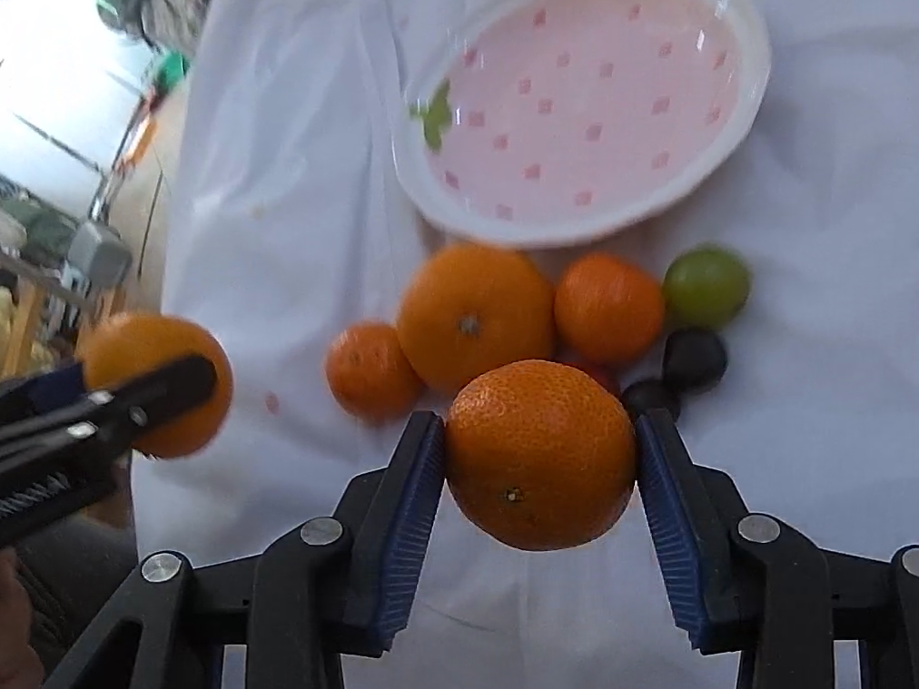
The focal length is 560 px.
- A horizontal line sweeps down the photo from the top edge. Which of the green fruit at (706, 284) or the mandarin at (536, 479) does it touch first? Return JSON.
- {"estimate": "the green fruit"}
- Suppose a person claims the mandarin at (536, 479) is farther from the lens than the green fruit at (706, 284). Is that person right or wrong? Return JSON.
- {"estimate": "wrong"}
- After rotating this photo by 360 degrees, is the green fruit at (706, 284) to the left or right of the mandarin at (536, 479)? Return JSON.
- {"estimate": "right"}
- Suppose the image were accidentally flipped left-to-right. On which side of centre would the green fruit at (706, 284) then be, left or right? Return JSON.
- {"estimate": "left"}
- After mirroring the image left-to-right, which would appear higher, the mandarin at (536, 479) or the green fruit at (706, 284)? Return JSON.
- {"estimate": "the green fruit"}
